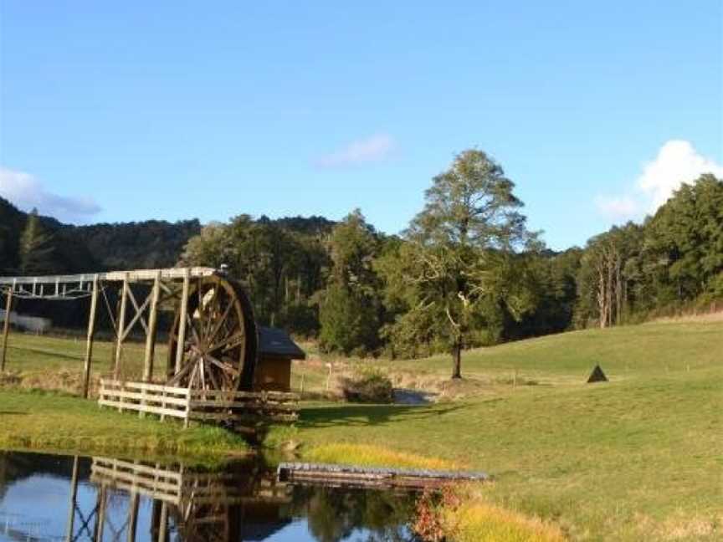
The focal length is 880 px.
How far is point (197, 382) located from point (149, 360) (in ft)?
7.47

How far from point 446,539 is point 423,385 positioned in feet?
126

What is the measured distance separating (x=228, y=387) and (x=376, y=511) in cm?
1364

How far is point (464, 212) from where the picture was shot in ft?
177

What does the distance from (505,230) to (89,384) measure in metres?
25.6

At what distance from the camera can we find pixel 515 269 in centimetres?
5294

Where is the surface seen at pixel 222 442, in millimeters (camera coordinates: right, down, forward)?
(-4741, 5824, 30109)

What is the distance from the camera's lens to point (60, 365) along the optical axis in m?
50.4

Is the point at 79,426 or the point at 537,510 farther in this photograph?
the point at 79,426

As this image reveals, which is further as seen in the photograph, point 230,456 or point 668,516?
point 230,456

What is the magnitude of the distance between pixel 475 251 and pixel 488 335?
16.9 feet

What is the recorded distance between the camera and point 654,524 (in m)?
16.5

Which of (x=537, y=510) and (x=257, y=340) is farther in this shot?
(x=257, y=340)

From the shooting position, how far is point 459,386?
52031mm

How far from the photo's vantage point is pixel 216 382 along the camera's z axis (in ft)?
117

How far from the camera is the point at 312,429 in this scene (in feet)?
109

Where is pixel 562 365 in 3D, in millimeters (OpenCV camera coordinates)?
(17046, 8044, 74938)

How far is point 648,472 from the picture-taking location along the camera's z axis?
878 inches

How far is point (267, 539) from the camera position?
1922 centimetres

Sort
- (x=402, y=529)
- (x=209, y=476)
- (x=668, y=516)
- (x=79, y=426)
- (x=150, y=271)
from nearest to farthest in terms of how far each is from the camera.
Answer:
(x=668, y=516) < (x=402, y=529) < (x=209, y=476) < (x=79, y=426) < (x=150, y=271)

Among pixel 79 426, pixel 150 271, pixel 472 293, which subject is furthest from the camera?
pixel 472 293

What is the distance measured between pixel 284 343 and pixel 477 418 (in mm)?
9951

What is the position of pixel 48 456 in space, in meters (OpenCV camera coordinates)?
(-9.55, 5.65, 26.97)
